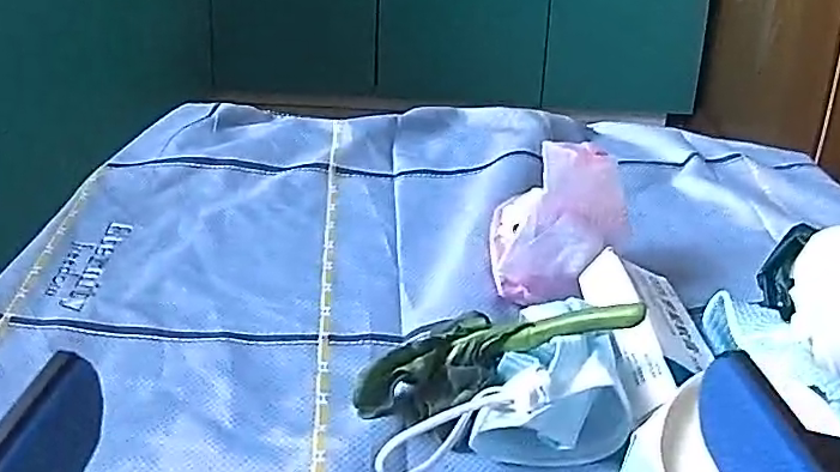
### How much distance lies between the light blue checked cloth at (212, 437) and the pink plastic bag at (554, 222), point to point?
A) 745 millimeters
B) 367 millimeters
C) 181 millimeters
C)

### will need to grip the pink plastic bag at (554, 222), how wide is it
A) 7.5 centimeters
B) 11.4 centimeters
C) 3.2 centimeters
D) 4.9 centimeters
D)

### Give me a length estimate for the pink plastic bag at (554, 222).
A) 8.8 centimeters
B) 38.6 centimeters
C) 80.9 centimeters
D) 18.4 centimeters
A)

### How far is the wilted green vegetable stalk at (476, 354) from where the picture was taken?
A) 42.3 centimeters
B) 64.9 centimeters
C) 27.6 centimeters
C)

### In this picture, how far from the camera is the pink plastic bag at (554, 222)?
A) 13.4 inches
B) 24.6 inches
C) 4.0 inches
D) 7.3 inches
A)

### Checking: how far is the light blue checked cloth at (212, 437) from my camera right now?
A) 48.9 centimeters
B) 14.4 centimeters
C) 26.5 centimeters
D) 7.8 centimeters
C)

